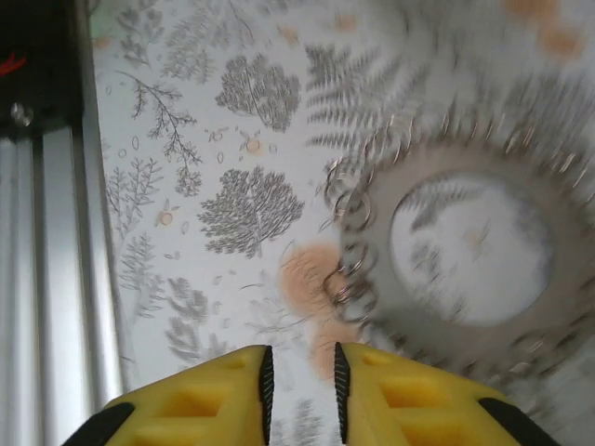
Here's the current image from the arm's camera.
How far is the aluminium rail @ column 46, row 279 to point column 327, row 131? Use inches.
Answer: 7.8 in
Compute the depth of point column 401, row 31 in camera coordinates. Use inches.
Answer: 10.2 in
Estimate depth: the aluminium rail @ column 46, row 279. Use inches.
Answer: 8.7 in
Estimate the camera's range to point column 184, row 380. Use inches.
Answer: 2.8 in
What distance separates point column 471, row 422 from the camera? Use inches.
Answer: 2.2 in
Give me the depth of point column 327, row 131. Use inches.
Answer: 9.3 in
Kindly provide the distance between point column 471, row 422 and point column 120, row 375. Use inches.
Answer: 7.6 in
